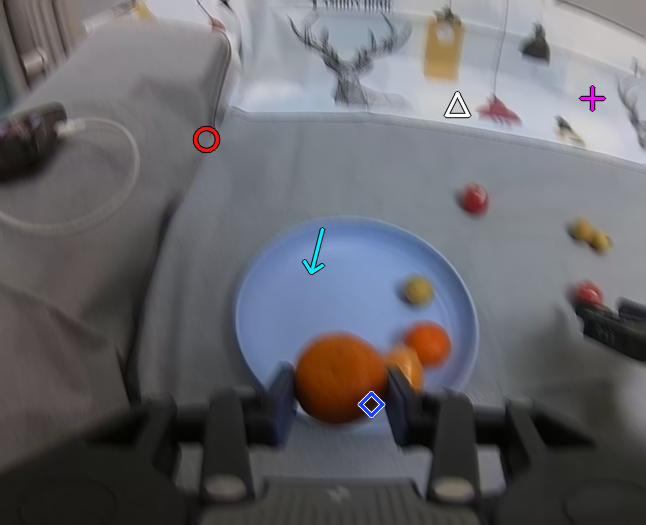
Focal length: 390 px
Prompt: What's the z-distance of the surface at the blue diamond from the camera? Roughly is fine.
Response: ~5 inches

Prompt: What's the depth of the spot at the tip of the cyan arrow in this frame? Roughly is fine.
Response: ~14 inches

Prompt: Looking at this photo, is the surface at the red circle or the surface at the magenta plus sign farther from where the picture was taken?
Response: the surface at the magenta plus sign

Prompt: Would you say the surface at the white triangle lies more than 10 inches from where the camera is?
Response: yes

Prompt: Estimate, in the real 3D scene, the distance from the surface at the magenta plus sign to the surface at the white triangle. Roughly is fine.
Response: ~12 inches

